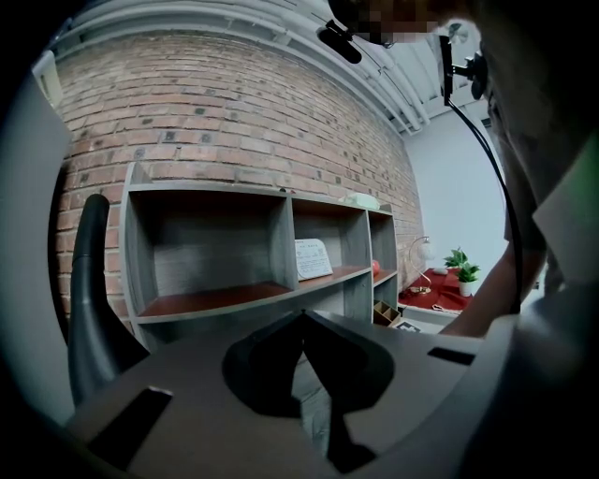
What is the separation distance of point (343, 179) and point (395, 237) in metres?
0.38

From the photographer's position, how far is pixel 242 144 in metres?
0.40

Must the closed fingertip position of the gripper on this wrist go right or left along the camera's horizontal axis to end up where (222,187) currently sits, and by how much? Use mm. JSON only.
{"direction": "left", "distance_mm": 145}

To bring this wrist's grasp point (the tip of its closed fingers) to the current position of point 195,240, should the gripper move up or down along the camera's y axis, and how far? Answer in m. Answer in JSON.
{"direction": "up", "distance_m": 0.052}

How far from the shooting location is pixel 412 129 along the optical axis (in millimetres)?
1280

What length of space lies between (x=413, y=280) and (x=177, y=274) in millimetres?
1694

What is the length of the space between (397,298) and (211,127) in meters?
1.04

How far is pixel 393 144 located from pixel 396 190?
70.3 centimetres

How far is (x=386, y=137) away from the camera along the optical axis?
1.11m

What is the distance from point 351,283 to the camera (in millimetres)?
532

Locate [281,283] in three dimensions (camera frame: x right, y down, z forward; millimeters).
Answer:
(-43, 109, 349)

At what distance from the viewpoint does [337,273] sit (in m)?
0.43

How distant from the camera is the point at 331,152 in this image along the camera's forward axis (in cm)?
61.5

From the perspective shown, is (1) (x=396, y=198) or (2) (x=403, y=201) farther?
(2) (x=403, y=201)

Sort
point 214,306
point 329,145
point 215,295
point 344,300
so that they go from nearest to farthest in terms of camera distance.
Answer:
point 214,306, point 215,295, point 344,300, point 329,145

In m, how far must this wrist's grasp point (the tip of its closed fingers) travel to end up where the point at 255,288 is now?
0.25

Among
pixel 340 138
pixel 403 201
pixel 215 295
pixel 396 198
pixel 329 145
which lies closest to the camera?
pixel 215 295

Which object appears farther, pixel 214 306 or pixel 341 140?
pixel 341 140

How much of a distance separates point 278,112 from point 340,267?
69.4 centimetres

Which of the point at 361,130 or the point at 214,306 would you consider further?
the point at 361,130

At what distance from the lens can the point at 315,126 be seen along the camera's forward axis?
0.58 m

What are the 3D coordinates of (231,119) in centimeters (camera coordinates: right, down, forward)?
(-23.1, -42.2, 37.3)

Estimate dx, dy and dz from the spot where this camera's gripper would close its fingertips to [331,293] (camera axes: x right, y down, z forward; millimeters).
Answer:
(125, 158, 423)

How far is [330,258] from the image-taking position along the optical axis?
540 millimetres

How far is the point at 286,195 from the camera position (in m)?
0.30

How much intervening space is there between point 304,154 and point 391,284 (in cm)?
73.0

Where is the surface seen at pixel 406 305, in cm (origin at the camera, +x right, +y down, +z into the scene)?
(67.1, 40.4, 70.1)
